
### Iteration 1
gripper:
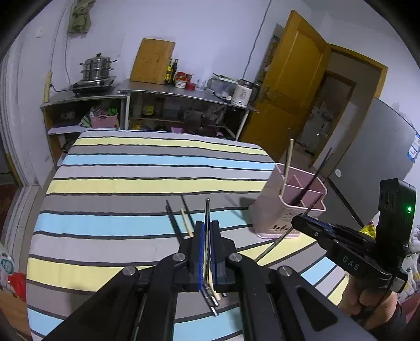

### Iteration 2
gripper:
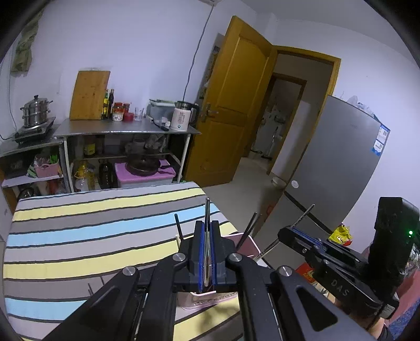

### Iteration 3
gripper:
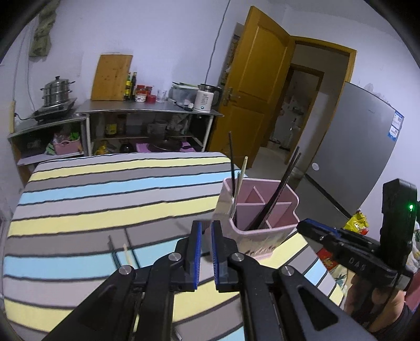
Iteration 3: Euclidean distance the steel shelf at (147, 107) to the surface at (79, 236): 106.1 cm.
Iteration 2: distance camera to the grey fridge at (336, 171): 75.7 cm.
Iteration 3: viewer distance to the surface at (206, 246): 31.1 cm.
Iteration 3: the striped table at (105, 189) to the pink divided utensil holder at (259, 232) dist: 36.6 cm.
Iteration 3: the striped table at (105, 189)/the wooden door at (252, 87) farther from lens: The wooden door.
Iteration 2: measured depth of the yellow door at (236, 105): 153.6 cm.
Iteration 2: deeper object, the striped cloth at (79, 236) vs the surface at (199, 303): The striped cloth at (79, 236).
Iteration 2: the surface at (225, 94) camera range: 137.1 cm.
